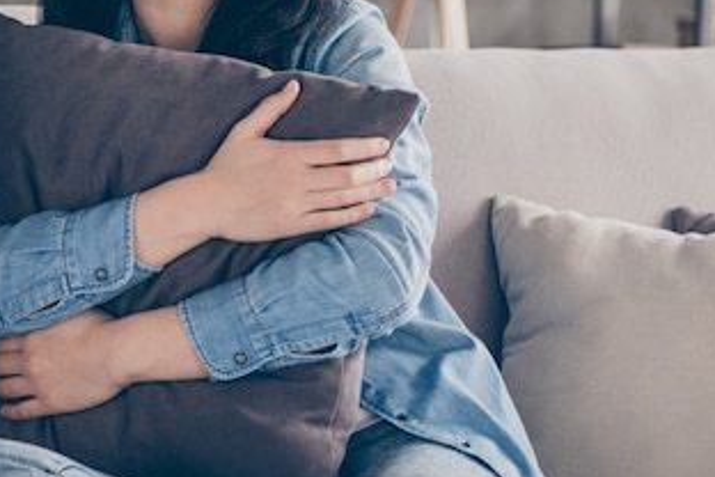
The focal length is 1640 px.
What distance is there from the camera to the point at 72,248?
1401 mm

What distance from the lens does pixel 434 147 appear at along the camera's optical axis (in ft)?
5.76

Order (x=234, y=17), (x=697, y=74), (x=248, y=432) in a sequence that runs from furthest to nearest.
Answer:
(x=697, y=74)
(x=234, y=17)
(x=248, y=432)

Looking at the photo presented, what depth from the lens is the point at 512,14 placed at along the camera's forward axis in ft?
12.6

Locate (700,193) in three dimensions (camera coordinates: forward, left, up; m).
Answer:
(1.85, -0.38, 0.05)

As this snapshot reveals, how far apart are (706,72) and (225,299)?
2.58 ft

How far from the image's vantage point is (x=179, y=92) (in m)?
1.44

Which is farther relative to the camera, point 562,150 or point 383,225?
point 562,150

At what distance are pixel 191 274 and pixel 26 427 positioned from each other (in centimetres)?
20

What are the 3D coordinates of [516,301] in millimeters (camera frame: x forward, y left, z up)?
(1689, -163, -64)

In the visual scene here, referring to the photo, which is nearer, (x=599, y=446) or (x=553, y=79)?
(x=599, y=446)

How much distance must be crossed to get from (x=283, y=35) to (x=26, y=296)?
0.37 meters

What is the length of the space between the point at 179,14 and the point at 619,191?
1.72 feet

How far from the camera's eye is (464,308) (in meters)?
1.73

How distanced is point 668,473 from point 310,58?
51 centimetres

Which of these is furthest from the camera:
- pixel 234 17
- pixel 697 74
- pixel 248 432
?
pixel 697 74

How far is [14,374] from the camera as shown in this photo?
1451 millimetres

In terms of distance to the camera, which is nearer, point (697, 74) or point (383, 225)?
point (383, 225)

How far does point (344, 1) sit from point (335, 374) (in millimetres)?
411

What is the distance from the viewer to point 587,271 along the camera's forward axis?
165 centimetres

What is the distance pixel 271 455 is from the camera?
1.38 metres

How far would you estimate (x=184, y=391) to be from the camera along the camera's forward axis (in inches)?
54.8

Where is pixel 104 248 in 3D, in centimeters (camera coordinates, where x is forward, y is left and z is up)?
(140, 22, -1)
